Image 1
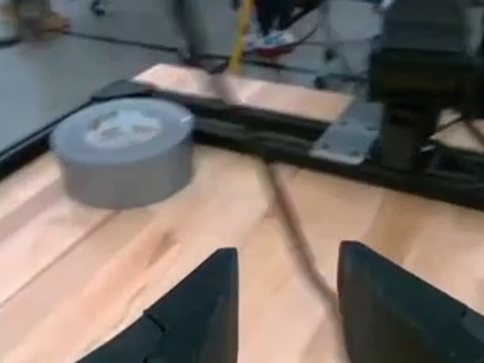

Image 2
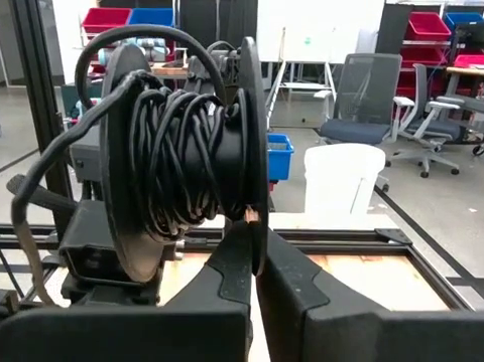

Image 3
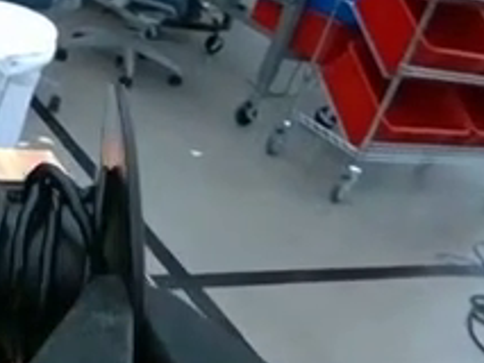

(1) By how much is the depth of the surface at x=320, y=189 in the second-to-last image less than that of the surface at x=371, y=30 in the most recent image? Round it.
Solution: 53 in
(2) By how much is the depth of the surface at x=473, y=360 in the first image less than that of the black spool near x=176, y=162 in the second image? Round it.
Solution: 2 in
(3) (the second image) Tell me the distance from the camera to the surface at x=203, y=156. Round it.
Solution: 4 in
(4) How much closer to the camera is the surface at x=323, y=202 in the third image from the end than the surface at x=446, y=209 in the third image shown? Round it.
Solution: 120 in
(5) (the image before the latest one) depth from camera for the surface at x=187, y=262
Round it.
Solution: 26 in
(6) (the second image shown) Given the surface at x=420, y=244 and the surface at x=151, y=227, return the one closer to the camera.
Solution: the surface at x=151, y=227
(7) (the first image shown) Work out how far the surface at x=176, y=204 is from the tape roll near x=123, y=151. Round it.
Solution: 3 in
